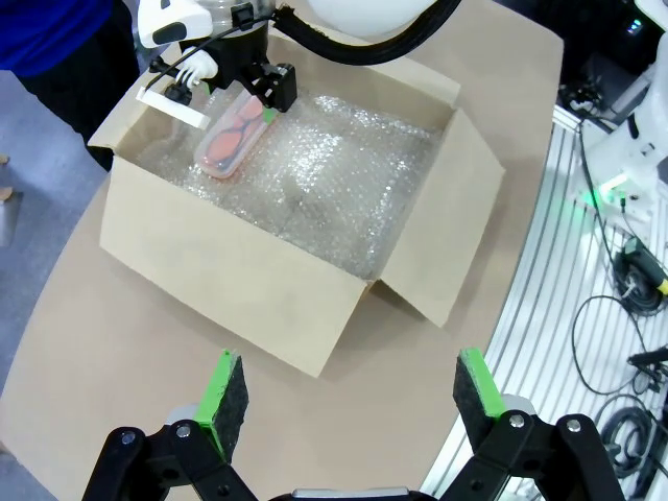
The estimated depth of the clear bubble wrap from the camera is 0.498 metres.
